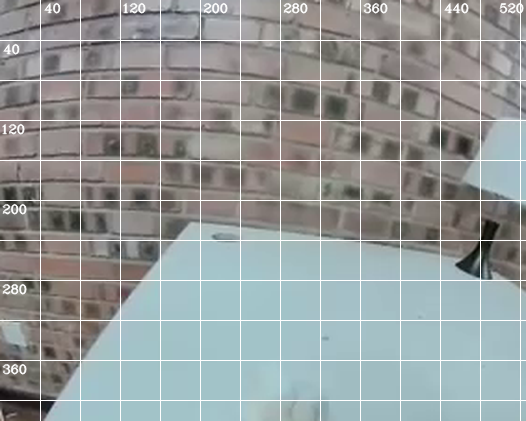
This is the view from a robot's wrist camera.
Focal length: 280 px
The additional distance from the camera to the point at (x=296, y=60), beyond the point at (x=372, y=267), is 83 mm.
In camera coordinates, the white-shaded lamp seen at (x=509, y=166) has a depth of 463 mm.
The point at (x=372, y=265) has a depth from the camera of 509 mm.
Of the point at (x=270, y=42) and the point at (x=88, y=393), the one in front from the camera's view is the point at (x=88, y=393).
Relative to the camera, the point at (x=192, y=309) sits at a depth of 293 mm.
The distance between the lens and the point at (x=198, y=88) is 587 mm.
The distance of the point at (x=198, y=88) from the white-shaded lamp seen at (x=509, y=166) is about 648 mm.
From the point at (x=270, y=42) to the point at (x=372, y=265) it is 495 mm.
